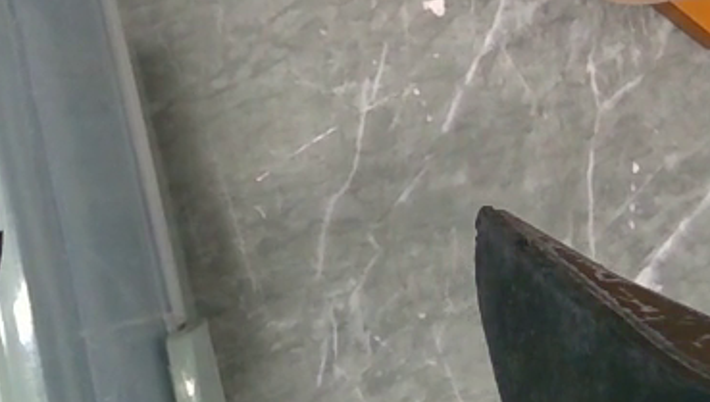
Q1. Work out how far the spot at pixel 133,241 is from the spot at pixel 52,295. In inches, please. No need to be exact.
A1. Looks like 3 inches.

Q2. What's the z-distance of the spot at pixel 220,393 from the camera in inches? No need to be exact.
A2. About 13 inches.

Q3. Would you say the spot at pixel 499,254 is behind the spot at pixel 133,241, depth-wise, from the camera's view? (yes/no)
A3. No

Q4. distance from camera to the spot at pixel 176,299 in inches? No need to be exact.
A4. It's roughly 13 inches from the lens.

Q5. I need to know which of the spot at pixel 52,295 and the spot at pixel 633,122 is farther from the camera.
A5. The spot at pixel 633,122, it's more distant.

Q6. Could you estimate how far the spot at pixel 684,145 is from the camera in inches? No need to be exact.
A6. 18 inches or so.

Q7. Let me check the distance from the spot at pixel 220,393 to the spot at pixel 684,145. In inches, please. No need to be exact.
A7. Just about 11 inches.

